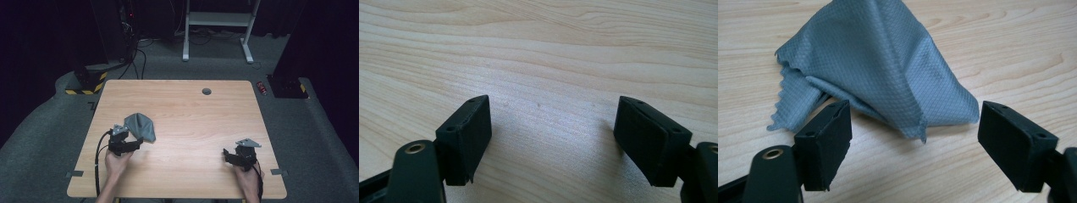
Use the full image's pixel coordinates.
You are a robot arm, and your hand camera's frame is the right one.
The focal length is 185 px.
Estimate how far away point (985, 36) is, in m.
0.236
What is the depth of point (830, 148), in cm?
7.3
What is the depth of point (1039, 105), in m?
0.185
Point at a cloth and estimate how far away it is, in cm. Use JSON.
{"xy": [887, 63], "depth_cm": 11.9}
